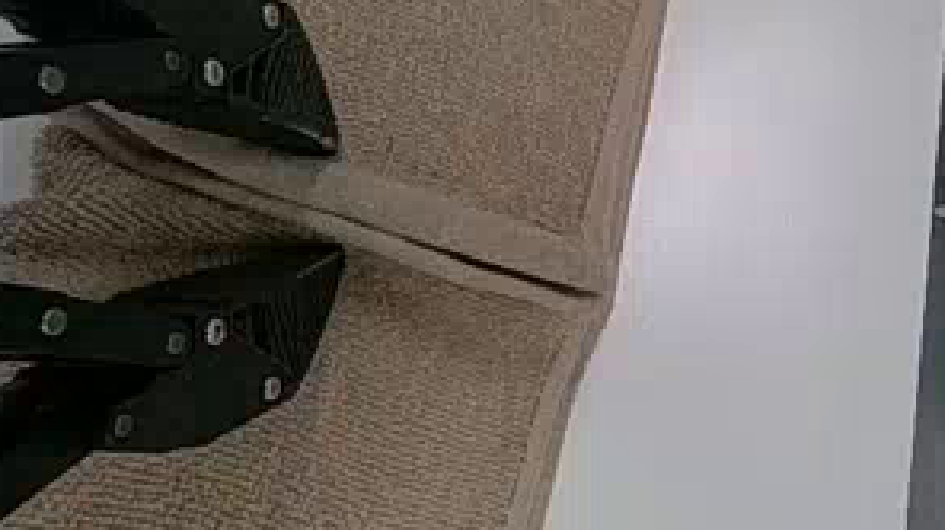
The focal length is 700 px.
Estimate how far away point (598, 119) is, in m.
0.25
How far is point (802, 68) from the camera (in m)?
0.34
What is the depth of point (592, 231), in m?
0.24
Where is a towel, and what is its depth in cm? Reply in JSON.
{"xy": [480, 23], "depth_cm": 23.6}
